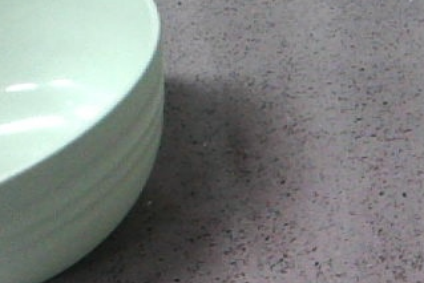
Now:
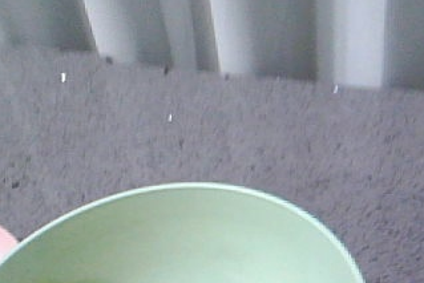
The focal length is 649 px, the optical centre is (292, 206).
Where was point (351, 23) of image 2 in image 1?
out of view
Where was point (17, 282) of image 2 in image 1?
out of view
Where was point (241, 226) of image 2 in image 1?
[19, 11]
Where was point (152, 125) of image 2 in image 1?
out of view
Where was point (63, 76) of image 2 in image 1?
out of view
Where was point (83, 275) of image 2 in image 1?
out of view
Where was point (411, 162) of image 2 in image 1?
out of view
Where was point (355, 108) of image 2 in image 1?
out of view
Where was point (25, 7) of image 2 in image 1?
out of view
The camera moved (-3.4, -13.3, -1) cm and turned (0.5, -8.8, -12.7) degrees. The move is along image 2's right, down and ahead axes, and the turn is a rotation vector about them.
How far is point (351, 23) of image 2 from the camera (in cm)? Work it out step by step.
Same point in image 1: out of view, so can't triangulate
Depth ~ 58.9 cm
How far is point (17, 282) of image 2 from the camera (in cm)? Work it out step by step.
Same point in image 1: out of view, so can't triangulate
Depth ~ 33.3 cm
